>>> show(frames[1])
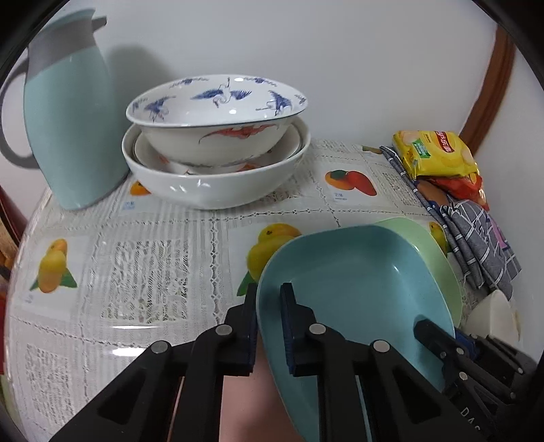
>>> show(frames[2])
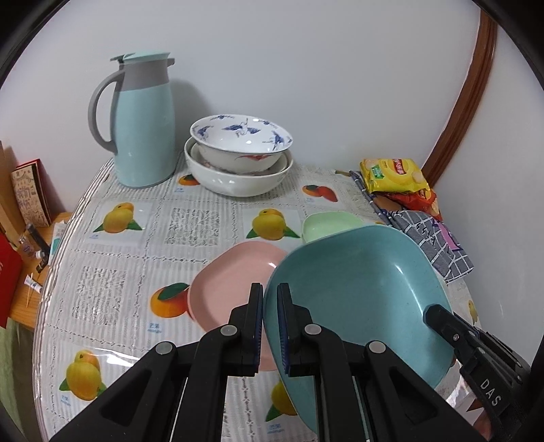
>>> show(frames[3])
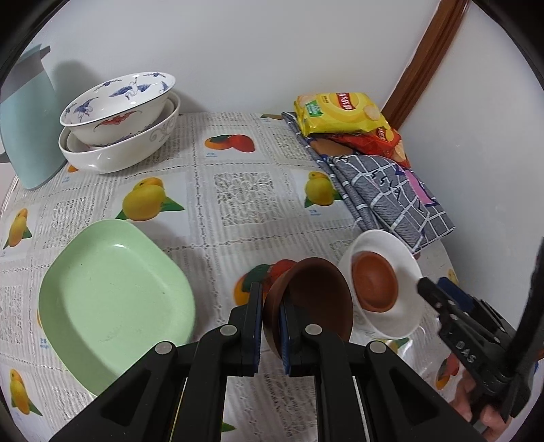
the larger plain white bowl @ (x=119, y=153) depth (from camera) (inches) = 7.2
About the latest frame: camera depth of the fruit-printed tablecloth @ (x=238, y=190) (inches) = 10.5
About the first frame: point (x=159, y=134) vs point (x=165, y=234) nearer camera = point (x=159, y=134)
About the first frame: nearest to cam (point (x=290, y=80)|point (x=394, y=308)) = point (x=394, y=308)
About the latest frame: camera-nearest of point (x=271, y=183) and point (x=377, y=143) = point (x=271, y=183)
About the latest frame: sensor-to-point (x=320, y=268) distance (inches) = 5.0
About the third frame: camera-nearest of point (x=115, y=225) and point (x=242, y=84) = point (x=115, y=225)
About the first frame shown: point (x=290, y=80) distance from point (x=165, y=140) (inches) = 9.2
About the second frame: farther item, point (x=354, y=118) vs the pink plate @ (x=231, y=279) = point (x=354, y=118)
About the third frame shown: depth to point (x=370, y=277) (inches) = 8.4
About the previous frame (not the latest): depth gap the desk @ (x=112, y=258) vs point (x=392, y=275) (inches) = 2.9
